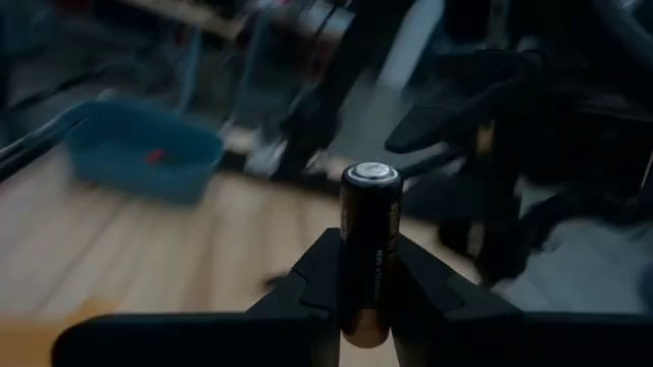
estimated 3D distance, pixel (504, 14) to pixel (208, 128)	0.474 m
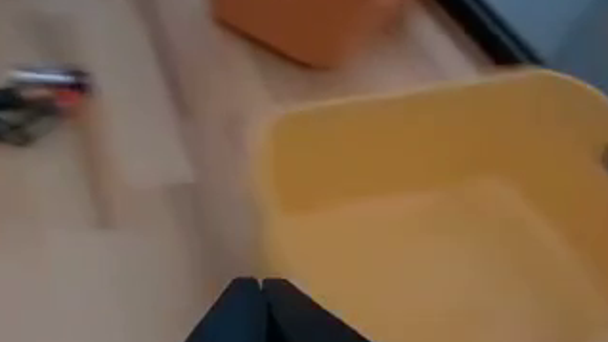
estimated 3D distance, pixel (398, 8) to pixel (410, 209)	0.185 m
